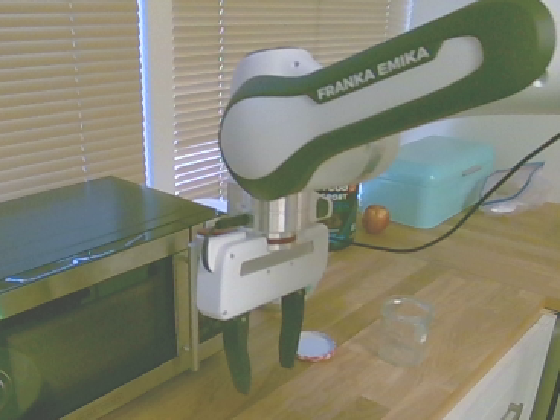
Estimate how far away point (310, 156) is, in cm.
45.8
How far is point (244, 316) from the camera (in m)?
0.631
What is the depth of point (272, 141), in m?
0.467
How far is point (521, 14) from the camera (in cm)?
35.8
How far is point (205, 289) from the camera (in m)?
0.597
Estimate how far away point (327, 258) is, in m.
0.720
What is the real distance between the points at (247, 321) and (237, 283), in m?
0.056
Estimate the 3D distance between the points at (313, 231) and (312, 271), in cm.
5.4
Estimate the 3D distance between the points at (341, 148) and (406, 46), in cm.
8.1
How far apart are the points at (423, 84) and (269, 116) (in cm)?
11.6
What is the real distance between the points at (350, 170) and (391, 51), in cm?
13.0
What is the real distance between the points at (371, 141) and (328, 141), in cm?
3.0
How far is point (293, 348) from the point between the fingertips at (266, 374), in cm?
4.6
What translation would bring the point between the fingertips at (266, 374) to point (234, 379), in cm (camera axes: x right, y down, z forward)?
-3.8, -0.1, -3.3
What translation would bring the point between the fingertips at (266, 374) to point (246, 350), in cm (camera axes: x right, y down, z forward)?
-2.7, -3.5, -5.6
